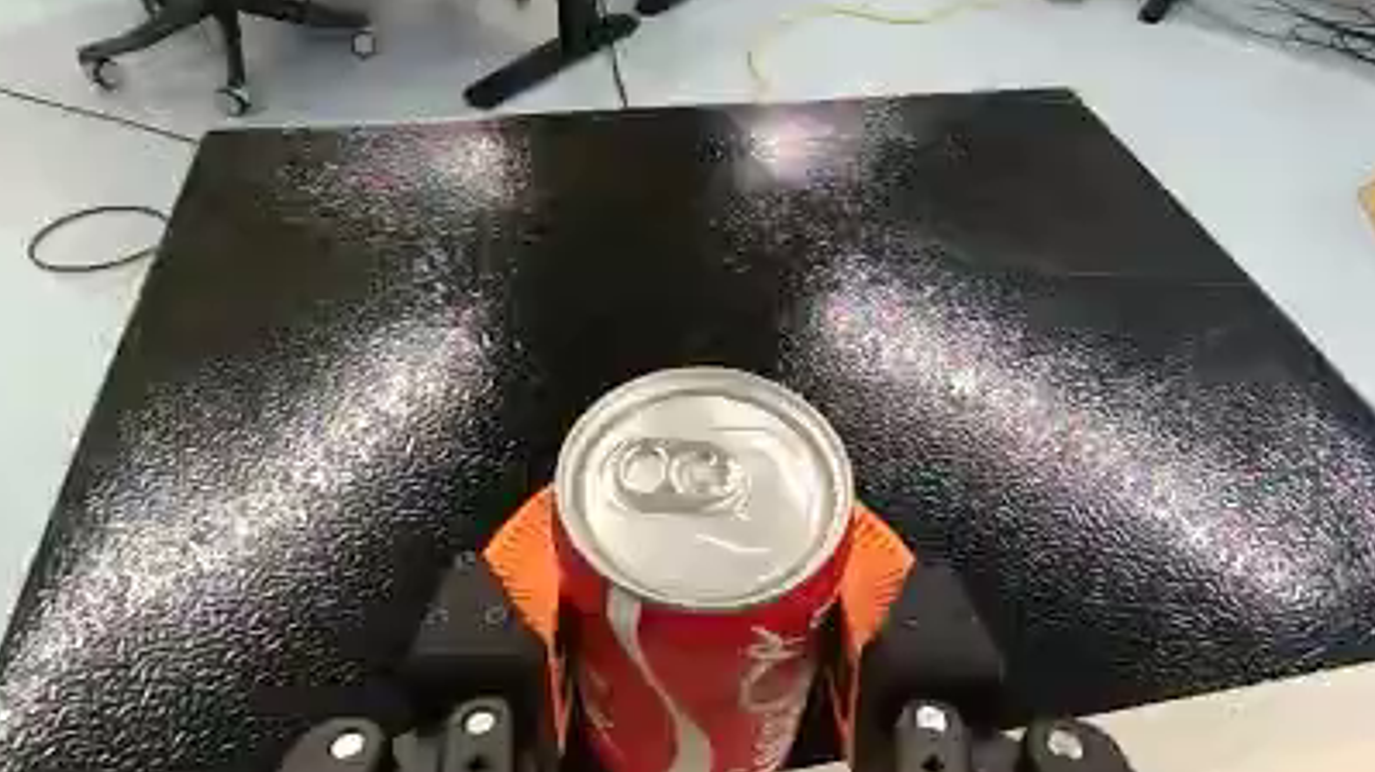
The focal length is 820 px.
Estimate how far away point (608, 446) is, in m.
0.160
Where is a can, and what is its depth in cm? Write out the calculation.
Pixel: (704, 484)
Opposite edges: (563, 589), (835, 589)
Size in the image = 835 - 563 = 272 px
Real size ≈ 5.0 cm
Depth = focal length · real size / size in the image = 820 · 5.0 / 272 = 15.1 cm
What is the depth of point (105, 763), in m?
0.211
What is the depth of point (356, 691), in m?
0.228
